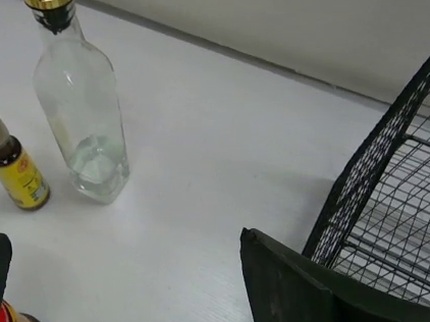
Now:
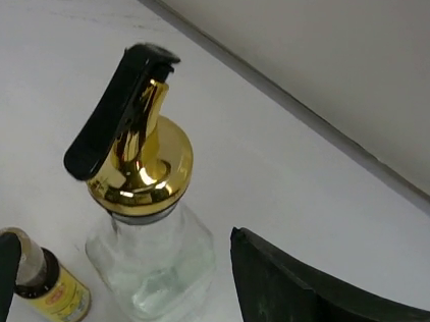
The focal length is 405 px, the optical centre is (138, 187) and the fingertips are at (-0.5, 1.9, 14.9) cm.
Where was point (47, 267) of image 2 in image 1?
[11, 141]
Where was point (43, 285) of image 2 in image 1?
[11, 154]
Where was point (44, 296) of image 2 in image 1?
[13, 163]
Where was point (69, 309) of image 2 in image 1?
[35, 183]
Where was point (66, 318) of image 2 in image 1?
[35, 194]
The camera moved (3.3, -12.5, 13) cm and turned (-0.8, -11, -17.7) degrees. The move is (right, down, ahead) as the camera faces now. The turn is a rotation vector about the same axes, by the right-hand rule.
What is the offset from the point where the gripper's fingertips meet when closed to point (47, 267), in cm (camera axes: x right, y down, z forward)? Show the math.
Same point in image 1: (11, 141)
Lens distortion: small
Without the rotation = (11, 141) rotated by (0.8, 11, 17.7) degrees = (111, 114)
Disparity in y = 114 - 267 = -153 px
Pixels from centre = 114 - 187 = -73 px
Depth = (focal length · move down - pixels from centre · move ahead) / disparity = (405 · (-12.5) - (-73) · 13) / (-153) = (-5062.5 - (-949)) / (-153) = -4113.5 / (-153) = 26.9 cm
Right of the camera = (x - centre x) · depth / focal length = (47 - 138) · 26.9 / 405 = -6.0 cm
Down from the camera = (y - centre y) · depth / focal length = (267 - 187) · 26.9 / 405 = 5.3 cm
Offset = (right, down, depth) - fingertips = (-6.0, 5.3, 26.9) - (-0.5, 1.9, 14.9) = (-5.5, 3.4, 12.0) cm
Between the fingers? no
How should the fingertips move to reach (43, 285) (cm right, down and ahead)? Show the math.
Same point in image 1: (11, 154)
Lens distortion: small
Without the rotation = (11, 154) rotated by (0.8, 11, 17.7) degrees = (107, 126)
Disparity in y = 126 - 285 = -159 px
Pixels from centre = 126 - 187 = -61 px
Depth = (focal length · move down - pixels from centre · move ahead) / disparity = (405 · (-12.5) - (-61) · 13) / (-159) = (-5062.5 - (-793)) / (-159) = -4269.5 / (-159) = 26.9 cm
Right of the camera = (x - centre x) · depth / focal length = (43 - 138) · 26.9 / 405 = -6.3 cm
Down from the camera = (y - centre y) · depth / focal length = (285 - 187) · 26.9 / 405 = 6.5 cm
Offset = (right, down, depth) - fingertips = (-6.3, 6.5, 26.9) - (-0.5, 1.9, 14.9) = (-5.8, 4.6, 12.0) cm
Between the fingers? no
